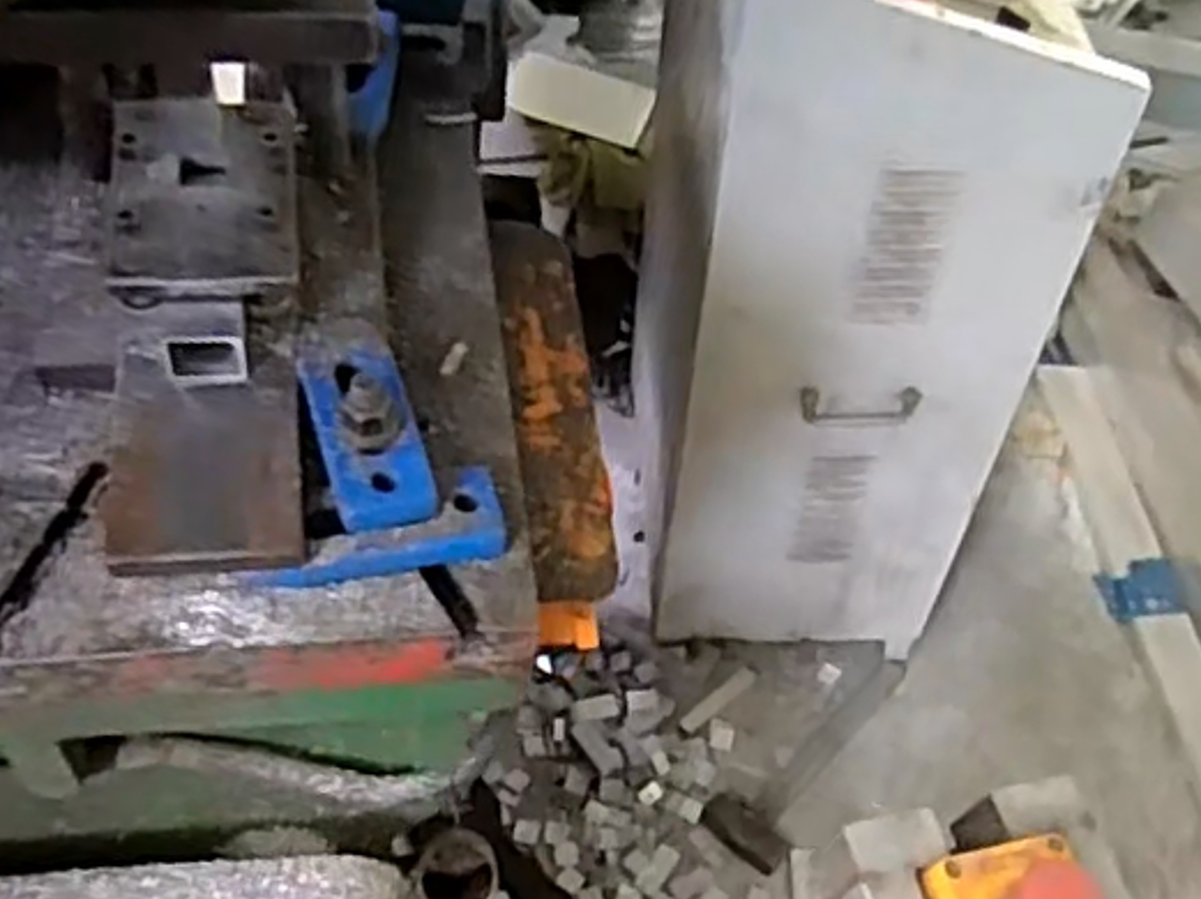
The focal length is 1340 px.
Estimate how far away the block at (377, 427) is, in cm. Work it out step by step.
Opposite edges: (344, 345), (391, 530)
Physical size ~ 10.2 cm
Size in the image = sqrt((391 - 344)**2 + (530 - 345)**2) = 191 px
Depth = focal length * physical size / size in the image = 1340 * 10.2 / 191 = 71.6 cm
